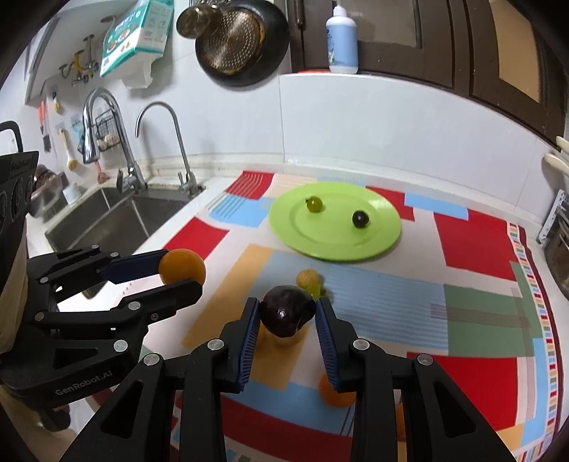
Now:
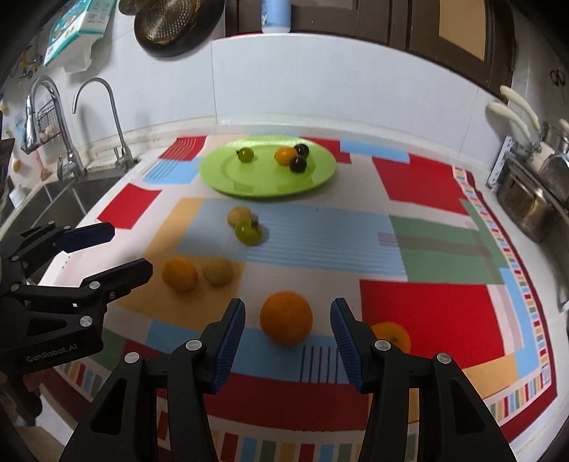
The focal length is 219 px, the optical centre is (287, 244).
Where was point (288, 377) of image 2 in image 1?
[332, 430]
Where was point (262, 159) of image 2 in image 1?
[330, 211]
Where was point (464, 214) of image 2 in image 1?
[512, 279]
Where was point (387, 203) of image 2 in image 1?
[444, 270]
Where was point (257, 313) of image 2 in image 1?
[316, 374]
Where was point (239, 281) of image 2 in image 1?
[302, 344]
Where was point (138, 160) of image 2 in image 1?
[202, 187]
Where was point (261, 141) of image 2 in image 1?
[329, 190]
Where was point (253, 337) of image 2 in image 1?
[309, 394]
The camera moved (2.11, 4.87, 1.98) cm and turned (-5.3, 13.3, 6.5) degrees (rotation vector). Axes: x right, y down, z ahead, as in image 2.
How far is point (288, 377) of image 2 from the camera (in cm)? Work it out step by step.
In image 1: (332, 430)
Lens distortion: too large to triangulate
Estimated depth ≈ 14.0 cm
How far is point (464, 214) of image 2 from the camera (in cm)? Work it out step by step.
In image 1: (512, 279)
Lens distortion: too large to triangulate
Estimated depth ≈ 29.1 cm
